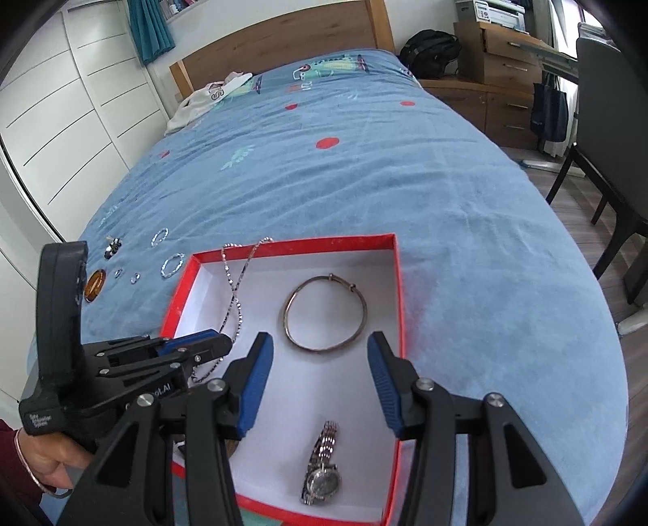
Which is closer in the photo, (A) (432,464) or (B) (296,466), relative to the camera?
(A) (432,464)

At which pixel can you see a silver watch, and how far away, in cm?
(321, 474), 12.3 cm

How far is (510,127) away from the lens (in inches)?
39.60

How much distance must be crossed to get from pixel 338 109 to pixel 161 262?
529 mm

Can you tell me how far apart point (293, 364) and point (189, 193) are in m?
0.401

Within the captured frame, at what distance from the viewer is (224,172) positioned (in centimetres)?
43.3

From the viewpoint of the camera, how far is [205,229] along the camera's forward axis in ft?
1.052

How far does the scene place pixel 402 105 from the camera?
49.5 cm

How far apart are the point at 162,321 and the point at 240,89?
53.92 inches

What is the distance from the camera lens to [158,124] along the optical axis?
1.410 m

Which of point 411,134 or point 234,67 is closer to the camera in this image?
point 411,134

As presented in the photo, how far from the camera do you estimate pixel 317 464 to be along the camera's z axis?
132mm

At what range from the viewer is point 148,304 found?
10.27 inches

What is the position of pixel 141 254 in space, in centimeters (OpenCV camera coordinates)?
(-30.2, -3.1, 34.0)

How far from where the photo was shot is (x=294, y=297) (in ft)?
0.716

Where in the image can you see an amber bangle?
(94, 285)

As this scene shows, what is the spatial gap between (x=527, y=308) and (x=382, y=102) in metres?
0.606

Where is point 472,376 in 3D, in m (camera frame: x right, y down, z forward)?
(0.104, 0.071, 0.136)

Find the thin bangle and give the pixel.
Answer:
(324, 311)
